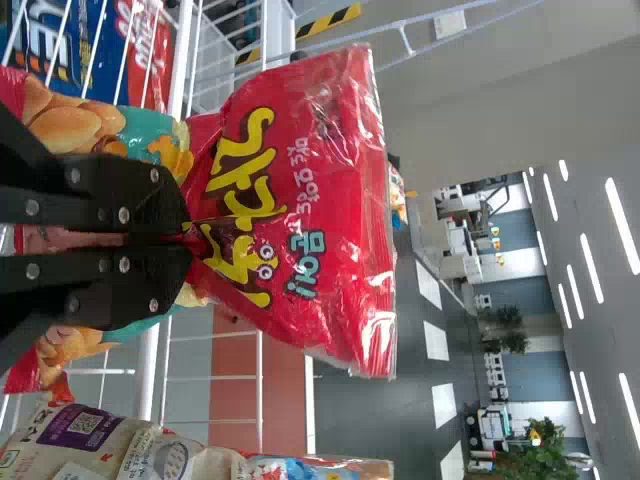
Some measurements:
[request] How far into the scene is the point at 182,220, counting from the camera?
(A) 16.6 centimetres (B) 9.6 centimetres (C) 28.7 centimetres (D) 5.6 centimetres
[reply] (A)
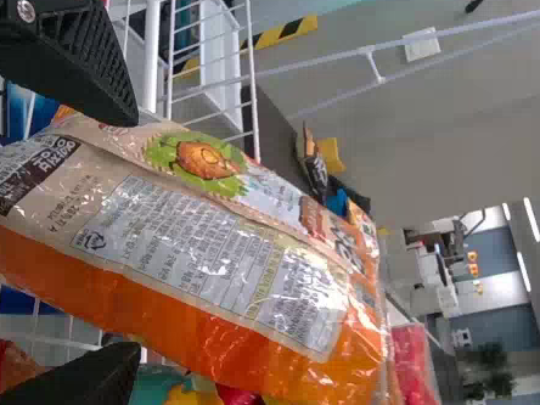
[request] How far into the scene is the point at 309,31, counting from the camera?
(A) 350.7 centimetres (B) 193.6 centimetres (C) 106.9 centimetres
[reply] (B)
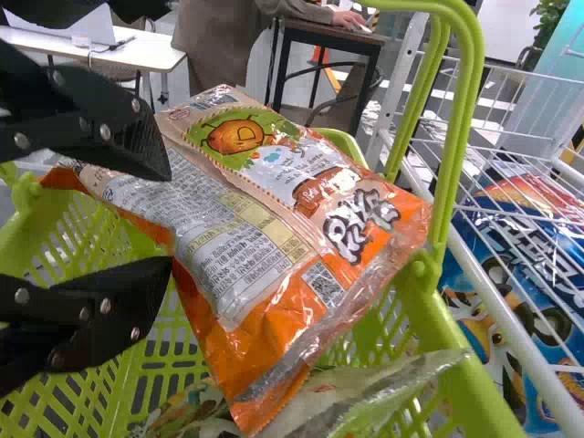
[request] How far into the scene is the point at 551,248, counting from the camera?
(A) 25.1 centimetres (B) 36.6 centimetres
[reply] (B)
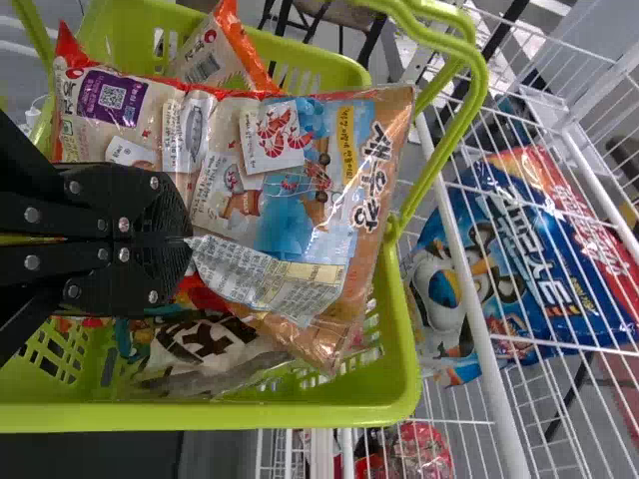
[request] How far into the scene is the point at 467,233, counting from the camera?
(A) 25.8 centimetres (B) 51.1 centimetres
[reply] (B)
